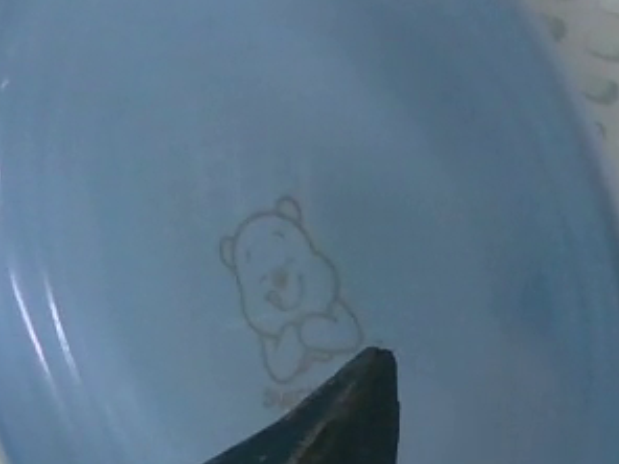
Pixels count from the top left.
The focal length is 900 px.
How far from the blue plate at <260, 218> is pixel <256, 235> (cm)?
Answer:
0.4cm.
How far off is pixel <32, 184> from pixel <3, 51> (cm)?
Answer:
2.9cm.
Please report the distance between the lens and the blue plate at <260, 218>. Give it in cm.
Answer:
17.8cm.
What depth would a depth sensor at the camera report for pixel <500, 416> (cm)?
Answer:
15.2cm.
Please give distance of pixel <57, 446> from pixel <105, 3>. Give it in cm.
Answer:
10.4cm.
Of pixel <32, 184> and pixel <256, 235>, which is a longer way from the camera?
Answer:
Pixel <32, 184>.
